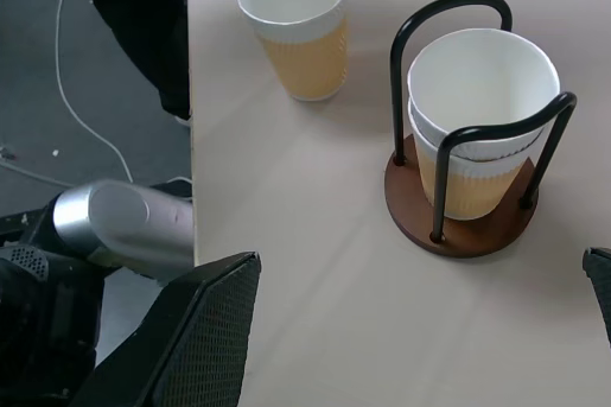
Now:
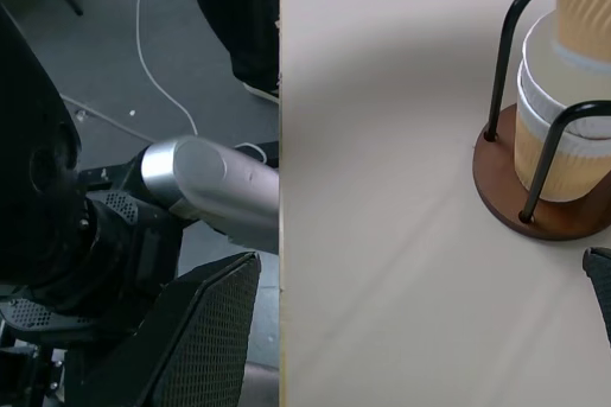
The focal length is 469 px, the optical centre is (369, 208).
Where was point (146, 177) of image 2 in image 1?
[59, 227]
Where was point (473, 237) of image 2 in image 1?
[389, 262]
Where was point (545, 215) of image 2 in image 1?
[454, 234]
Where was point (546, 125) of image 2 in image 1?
[435, 150]
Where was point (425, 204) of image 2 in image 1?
[340, 233]
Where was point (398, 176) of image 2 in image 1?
[312, 207]
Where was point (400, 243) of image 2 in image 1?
[318, 275]
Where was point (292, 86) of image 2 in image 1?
[202, 124]
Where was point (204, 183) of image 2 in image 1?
[124, 227]
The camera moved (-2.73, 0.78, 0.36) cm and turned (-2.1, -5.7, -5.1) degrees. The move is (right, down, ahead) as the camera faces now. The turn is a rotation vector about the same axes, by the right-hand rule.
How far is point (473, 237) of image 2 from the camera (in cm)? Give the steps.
Match in image 1: (389, 262)
Lens distortion: small
With the camera's turn undone = (389, 262) rotated by (2.1, 5.7, 5.1) degrees = (432, 249)
Disparity in x = 432 - 473 = -41 px
Pixels from centre = 432 - 369 = 63 px
Depth = (focal length · move right - pixels from centre · move ahead) / disparity = (469 · (-2.73) - 63 · 0.36) / (-41) = (-1280.37 - 22.68) / (-41) = -1303.05 / (-41) = 31.8 cm
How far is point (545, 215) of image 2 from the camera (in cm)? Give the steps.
Match in image 1: (454, 234)
Lens distortion: small
With the camera's turn undone = (454, 234) rotated by (2.1, 5.7, 5.1) degrees = (501, 227)
Disparity in x = 501 - 545 = -44 px
Pixels from centre = 501 - 369 = 132 px
Depth = (focal length · move right - pixels from centre · move ahead) / disparity = (469 · (-2.73) - 132 · 0.36) / (-44) = (-1280.37 - 47.52) / (-44) = -1327.89 / (-44) = 30.2 cm
